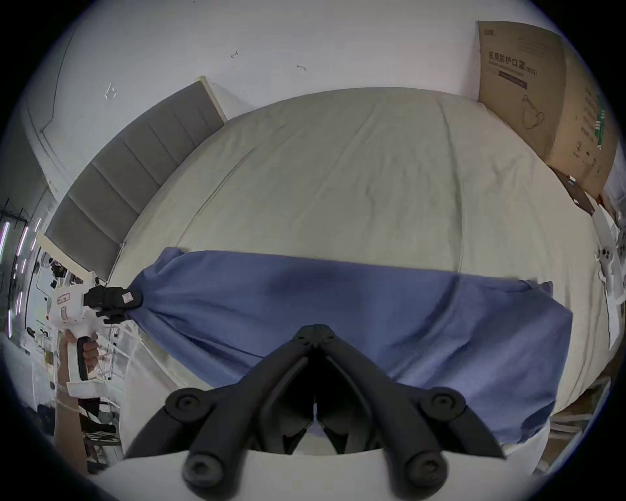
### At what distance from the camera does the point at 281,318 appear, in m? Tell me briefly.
The point at 281,318 has a depth from the camera of 0.189 metres.

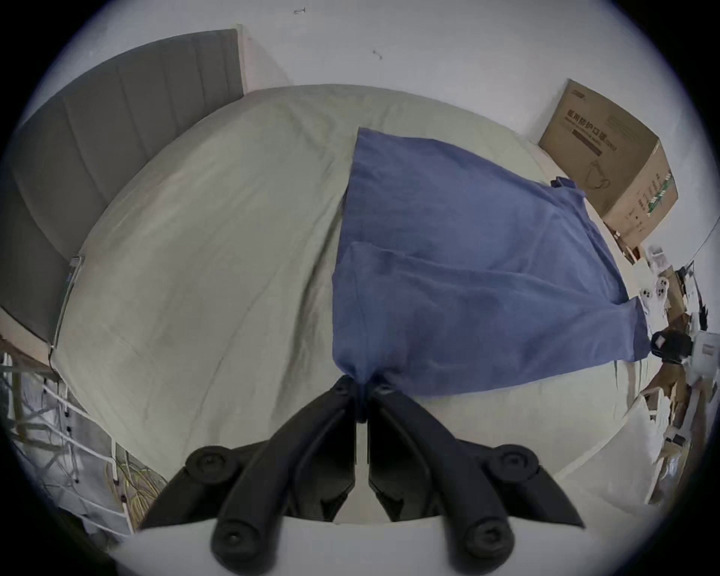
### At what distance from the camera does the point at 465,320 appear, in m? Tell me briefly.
The point at 465,320 has a depth from the camera of 0.168 metres.

